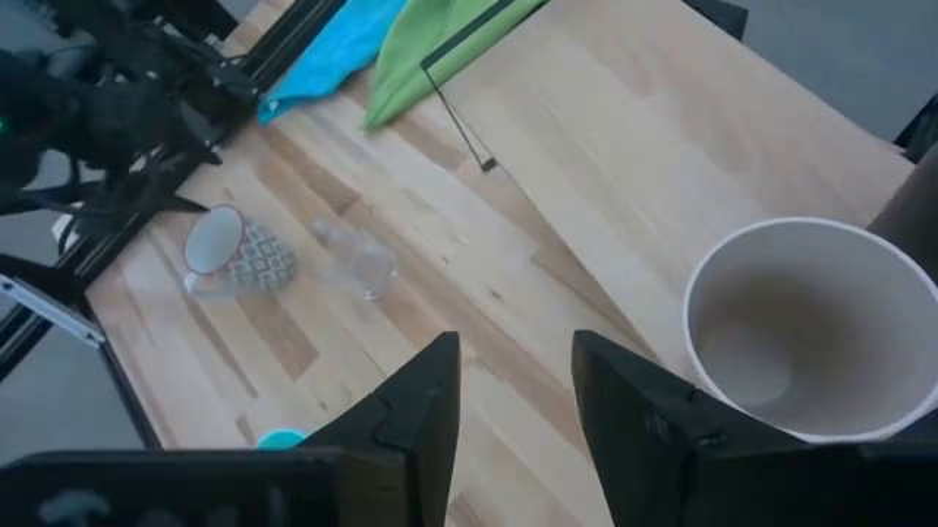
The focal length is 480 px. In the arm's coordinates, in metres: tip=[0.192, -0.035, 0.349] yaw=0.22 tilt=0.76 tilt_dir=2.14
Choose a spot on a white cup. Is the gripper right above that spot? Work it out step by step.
White cup: pixel (812, 300)
Where the gripper would land: (608, 416)
Offset right in the picture ≈ 0.108 m
Offset up in the picture ≈ 0.040 m
Picture right, in the arm's axes = (cos(yaw), sin(yaw)) = (cos(0.22), sin(0.22)) = (0.976, 0.218)
Picture up, in the arm's axes = (-sin(yaw), cos(yaw)) = (-0.218, 0.976)
Move = offset right · picture right + offset up · picture up = 0.108 · (0.976, 0.218) + 0.040 · (-0.218, 0.976) = (0.097, 0.063) m
New position = tip + move = (0.192, -0.035) + (0.097, 0.063) = (0.289, 0.028) m
Length of the move = √(0.097² + 0.063²) = 0.116 m
Lined up (within 0.02 m)? 0.116 ≥ 0.02, so no
